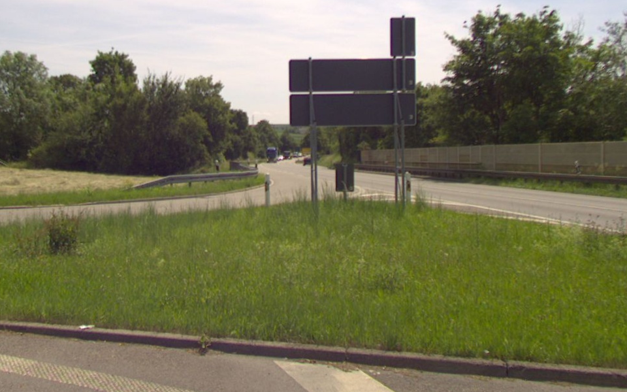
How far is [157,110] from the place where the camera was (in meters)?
46.7

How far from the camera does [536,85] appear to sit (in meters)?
42.1

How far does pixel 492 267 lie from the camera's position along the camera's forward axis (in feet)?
25.5

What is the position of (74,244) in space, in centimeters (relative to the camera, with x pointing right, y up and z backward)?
(-314, -63, -824)

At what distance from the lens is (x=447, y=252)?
9324mm

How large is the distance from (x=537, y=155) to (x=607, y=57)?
10.6m

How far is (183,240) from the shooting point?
10498 mm

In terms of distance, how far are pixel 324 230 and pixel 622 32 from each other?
35.5 m

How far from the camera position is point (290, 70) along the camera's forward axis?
15290mm

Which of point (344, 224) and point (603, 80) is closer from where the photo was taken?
point (344, 224)

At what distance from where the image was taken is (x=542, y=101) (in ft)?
142

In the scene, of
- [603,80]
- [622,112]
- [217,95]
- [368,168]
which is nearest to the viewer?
[622,112]

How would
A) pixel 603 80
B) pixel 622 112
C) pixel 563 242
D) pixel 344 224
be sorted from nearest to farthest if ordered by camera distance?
1. pixel 563 242
2. pixel 344 224
3. pixel 622 112
4. pixel 603 80

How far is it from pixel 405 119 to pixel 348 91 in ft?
4.95

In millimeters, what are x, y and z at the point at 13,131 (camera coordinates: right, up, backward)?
(-26291, 5394, -53690)

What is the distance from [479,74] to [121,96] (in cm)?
2525

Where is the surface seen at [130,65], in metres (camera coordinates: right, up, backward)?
(-22.11, 15.38, -76.07)

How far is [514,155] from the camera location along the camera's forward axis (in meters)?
38.7

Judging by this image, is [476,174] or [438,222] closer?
[438,222]

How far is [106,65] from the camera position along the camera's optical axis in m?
69.8

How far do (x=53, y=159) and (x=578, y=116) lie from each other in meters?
36.4

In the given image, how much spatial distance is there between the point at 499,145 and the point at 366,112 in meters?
31.7

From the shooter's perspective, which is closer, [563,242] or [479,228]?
[563,242]
